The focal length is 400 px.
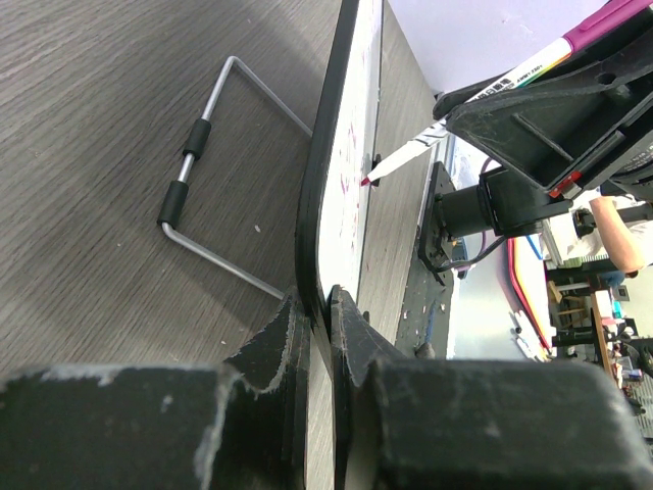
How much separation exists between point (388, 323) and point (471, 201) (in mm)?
216

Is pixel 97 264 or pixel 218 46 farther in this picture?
pixel 218 46

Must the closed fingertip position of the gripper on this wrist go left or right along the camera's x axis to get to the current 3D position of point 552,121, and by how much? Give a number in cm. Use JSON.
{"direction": "right", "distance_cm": 12.8}

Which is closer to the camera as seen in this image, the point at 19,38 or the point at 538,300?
the point at 19,38

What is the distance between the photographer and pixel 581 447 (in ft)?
0.095

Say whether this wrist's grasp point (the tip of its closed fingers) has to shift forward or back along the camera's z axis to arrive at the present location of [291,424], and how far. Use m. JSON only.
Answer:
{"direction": "back", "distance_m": 0.092}

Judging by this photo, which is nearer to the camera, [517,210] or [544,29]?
[517,210]

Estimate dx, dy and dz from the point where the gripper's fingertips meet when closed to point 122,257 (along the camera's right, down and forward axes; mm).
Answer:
(-95, -13, 43)

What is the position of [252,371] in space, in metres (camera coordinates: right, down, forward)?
(-0.014, 0.023, 0.073)

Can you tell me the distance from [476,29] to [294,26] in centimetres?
39.8

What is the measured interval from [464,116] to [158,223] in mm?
170

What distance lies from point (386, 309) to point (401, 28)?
0.494 meters

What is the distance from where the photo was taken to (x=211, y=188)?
0.246 m

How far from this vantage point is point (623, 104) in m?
0.211

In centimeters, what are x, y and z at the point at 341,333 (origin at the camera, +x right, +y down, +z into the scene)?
(0.3, 2.1, 9.6)

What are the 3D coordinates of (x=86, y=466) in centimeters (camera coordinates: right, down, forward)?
(-1.7, 1.6, 2.8)

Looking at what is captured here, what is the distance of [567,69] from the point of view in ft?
0.697

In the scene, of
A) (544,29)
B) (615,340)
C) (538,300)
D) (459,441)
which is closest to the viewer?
(459,441)

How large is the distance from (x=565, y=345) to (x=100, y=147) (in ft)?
11.508

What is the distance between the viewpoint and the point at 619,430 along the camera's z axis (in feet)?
0.099

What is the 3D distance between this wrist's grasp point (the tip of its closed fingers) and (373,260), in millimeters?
245

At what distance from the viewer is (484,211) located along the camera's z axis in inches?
19.52

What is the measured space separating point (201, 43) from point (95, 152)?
120mm

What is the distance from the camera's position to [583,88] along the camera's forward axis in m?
0.202

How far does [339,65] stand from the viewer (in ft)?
0.402

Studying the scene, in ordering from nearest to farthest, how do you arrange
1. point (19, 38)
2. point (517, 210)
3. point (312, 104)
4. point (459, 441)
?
point (459, 441) → point (19, 38) → point (312, 104) → point (517, 210)

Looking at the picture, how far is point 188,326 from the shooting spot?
21.2 cm
